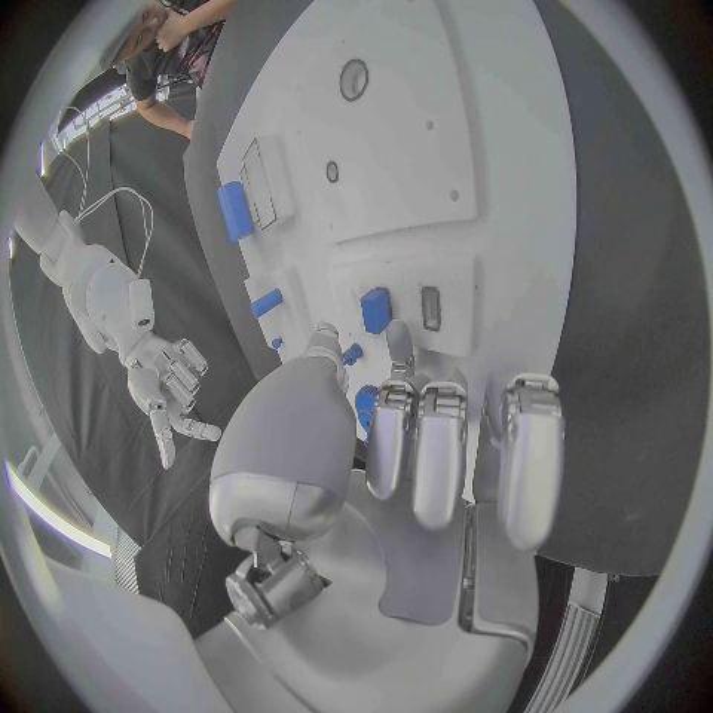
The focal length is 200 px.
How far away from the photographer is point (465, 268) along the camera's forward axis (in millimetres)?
97

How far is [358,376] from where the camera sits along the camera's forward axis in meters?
0.229

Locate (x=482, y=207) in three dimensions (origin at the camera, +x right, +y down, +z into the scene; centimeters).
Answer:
(6.3, -6.3, 8.2)

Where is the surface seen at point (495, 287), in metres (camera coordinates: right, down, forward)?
(0.077, -0.032, 0.097)

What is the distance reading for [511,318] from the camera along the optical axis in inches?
3.83

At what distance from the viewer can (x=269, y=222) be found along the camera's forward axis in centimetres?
16.5

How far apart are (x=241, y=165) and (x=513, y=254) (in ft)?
0.972

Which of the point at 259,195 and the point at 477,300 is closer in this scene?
the point at 477,300

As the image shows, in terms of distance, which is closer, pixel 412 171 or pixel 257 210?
pixel 412 171

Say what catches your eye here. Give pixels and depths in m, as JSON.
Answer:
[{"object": "block", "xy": [375, 308], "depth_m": 0.129}]

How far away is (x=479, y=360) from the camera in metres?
0.124

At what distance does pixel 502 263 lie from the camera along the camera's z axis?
0.290 ft

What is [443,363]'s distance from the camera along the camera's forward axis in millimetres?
146

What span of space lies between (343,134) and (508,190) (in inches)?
3.97

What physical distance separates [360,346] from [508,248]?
148 mm

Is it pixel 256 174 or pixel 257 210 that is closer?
pixel 256 174

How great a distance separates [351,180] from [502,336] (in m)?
0.125

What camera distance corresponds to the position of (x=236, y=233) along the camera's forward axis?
0.207 metres
